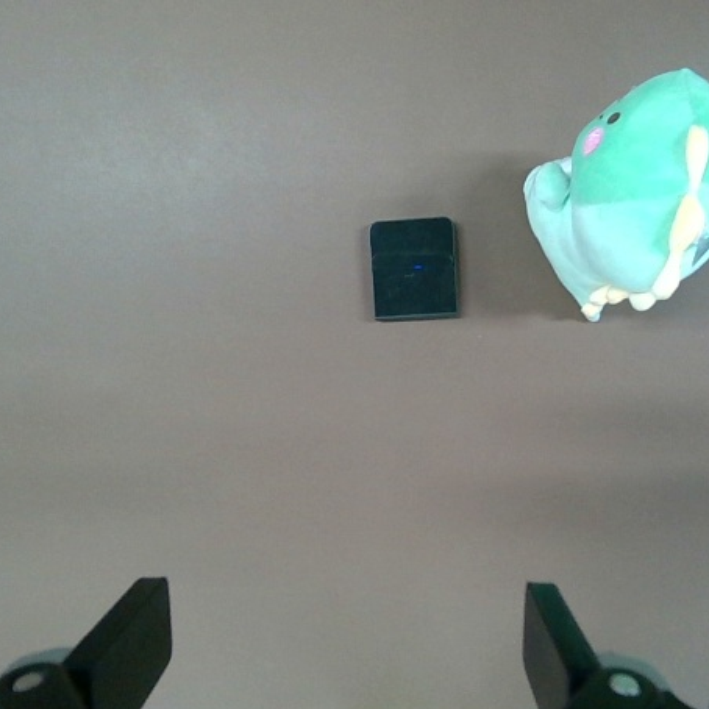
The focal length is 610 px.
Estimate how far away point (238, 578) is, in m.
0.589
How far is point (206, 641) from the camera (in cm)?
60.4
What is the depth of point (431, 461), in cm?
55.7
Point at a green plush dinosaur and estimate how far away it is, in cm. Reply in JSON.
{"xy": [630, 214], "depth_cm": 35.1}
